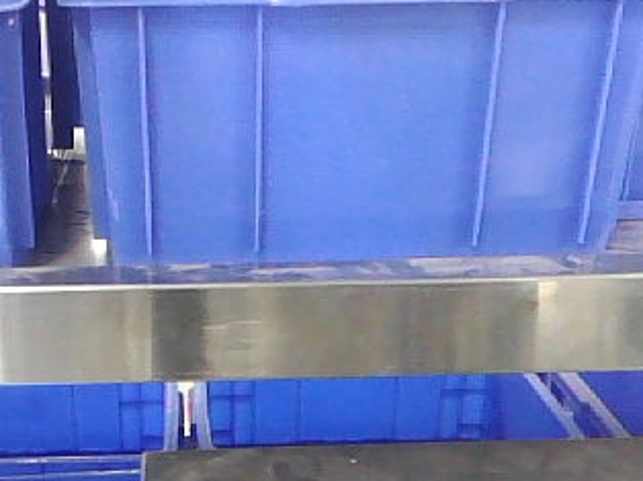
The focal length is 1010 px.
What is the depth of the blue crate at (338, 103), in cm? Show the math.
Real span ≈ 32.5 cm
Edge pixels: (82, 107), (639, 99)
Span in the image = √((639 − 82)² + (107 − 99)²) = 557 px
Distance = focal length × real span ÷ span in the image = 1010 × 32.5 ÷ 557 = 58.9 cm
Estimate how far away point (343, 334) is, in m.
0.58
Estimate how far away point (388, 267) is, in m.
0.60
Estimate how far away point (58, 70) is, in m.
0.81
